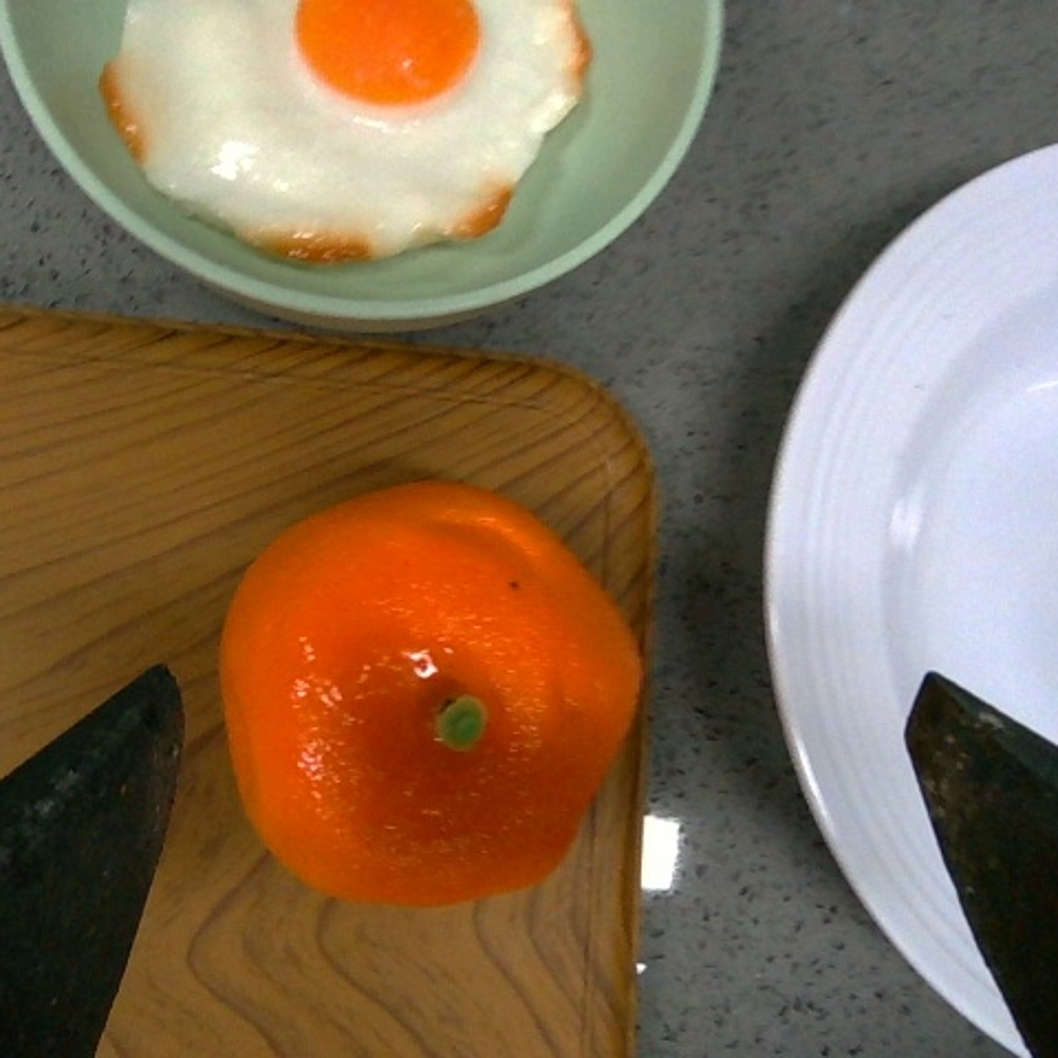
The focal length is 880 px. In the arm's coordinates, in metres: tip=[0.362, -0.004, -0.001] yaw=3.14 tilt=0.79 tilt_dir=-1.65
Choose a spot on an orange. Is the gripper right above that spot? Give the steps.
Orange: at (433, 686)
Going straight down, the gripper lands at: (501, 720)
Offset right in the image ≈ -0.010 m
Offset up in the image ≈ 0.005 m
Image right, in the arm's axes = (cos(yaw), sin(yaw)) = (cos(3.14), sin(3.14)) = (-1.000, 0.002)
Image up, in the arm's axes = (-sin(yaw), cos(yaw)) = (-0.002, -1.000)
Move = offset right · image right + offset up · image up = -0.010 · (-1.000, 0.002) + 0.005 · (-0.002, -1.000) = (0.010, -0.005) m
New position = tip + move = (0.362, -0.004) + (0.010, -0.005) = (0.372, -0.009) m
Length of the move = √(0.010² + (-0.005)²) = 0.011 m
Lined up (within 0.02 m)? 0.011 < 0.02, so yes
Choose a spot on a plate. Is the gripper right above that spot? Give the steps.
Plate: at (986, 486)
Going straight down, the gripper lands at: (501, 720)
Offset right in the image ≈ 0.134 m
Offset up in the image ≈ 0.065 m
Image right, in the arm's axes = (cos(yaw), sin(yaw)) = (cos(3.14), sin(3.14)) = (-1.000, 0.002)
Image up, in the arm's axes = (-sin(yaw), cos(yaw)) = (-0.002, -1.000)
Move = offset right · image right + offset up · image up = 0.134 · (-1.000, 0.002) + 0.065 · (-0.002, -1.000) = (-0.134, -0.065) m
New position = tip + move = (0.362, -0.004) + (-0.134, -0.065) = (0.228, -0.069) m
Length of the move = √((-0.134)² + (-0.065)²) = 0.149 m
Lined up (within 0.02 m)? 0.149 ≥ 0.02, so no
